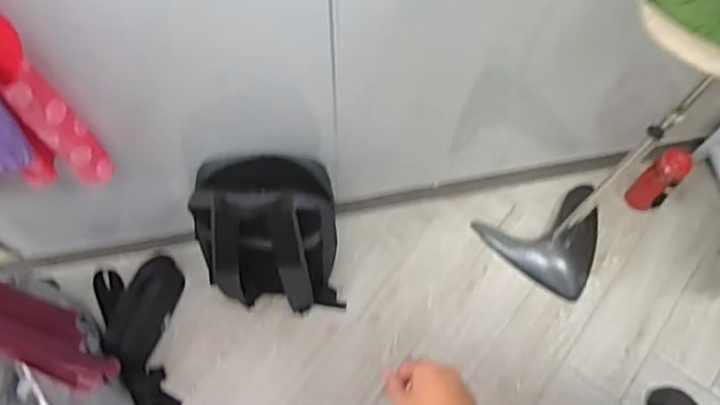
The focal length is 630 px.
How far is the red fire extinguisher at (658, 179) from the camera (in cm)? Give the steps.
Opposite edges: (686, 150), (631, 208)
Actual span ≈ 19.5 cm
Span in pixels = √((686 − 631)² + (208 − 150)²) = 80 px
Depth = focal length × actual span ÷ span in pixels = 630 × 19.5 ÷ 80 = 153.6 cm
